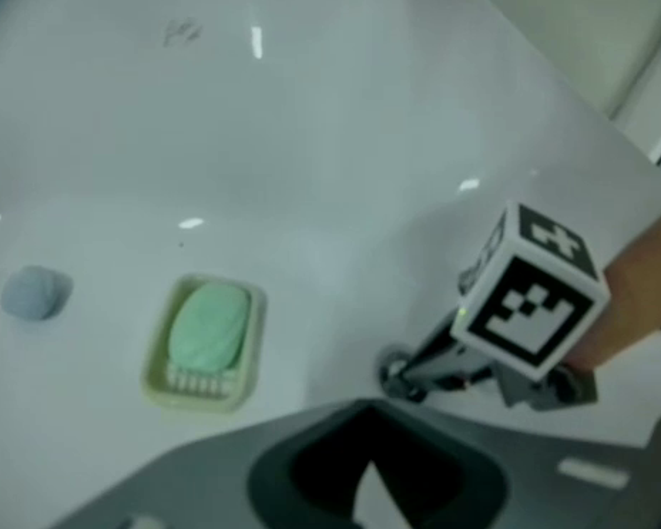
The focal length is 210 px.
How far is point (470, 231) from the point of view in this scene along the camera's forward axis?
28.5 cm

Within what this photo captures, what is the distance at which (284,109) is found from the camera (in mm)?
206

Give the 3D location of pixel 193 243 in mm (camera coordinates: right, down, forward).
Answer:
(-157, -27, 233)

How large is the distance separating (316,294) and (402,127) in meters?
0.224

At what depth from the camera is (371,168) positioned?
25.6 centimetres

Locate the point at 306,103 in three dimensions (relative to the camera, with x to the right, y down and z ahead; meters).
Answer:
(-0.030, -0.170, 0.206)

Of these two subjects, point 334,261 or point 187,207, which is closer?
point 187,207

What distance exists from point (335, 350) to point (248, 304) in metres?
0.099

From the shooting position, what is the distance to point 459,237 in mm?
289

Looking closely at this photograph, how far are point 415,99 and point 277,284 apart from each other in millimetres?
266

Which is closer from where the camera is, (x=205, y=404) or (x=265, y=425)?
(x=265, y=425)

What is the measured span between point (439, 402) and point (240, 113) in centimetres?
37.1

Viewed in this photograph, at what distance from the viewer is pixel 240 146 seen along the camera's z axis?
216 mm

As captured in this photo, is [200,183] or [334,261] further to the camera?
[334,261]

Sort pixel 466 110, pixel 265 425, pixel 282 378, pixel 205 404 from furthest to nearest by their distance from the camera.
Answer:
pixel 466 110, pixel 282 378, pixel 205 404, pixel 265 425

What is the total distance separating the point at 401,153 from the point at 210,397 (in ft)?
1.038

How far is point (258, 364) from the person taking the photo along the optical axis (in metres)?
0.179

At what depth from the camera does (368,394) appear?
192 mm

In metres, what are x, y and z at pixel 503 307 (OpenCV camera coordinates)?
(0.073, 0.017, 0.072)

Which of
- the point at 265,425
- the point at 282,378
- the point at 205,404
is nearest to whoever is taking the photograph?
the point at 265,425

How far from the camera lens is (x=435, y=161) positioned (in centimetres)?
25.0

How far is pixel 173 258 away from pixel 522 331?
0.975ft

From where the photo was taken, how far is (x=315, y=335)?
0.718 feet
